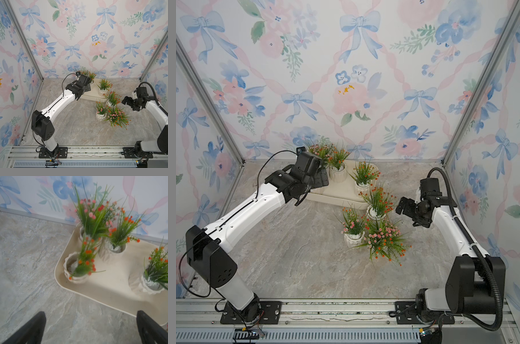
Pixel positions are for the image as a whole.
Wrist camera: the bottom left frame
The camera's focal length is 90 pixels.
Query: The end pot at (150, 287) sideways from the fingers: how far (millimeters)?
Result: right: 195
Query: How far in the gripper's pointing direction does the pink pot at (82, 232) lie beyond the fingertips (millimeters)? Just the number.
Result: 280
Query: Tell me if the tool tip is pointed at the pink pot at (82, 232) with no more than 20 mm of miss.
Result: No
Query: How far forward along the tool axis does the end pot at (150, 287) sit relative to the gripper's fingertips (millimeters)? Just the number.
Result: 177
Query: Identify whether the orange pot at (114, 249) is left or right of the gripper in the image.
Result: right
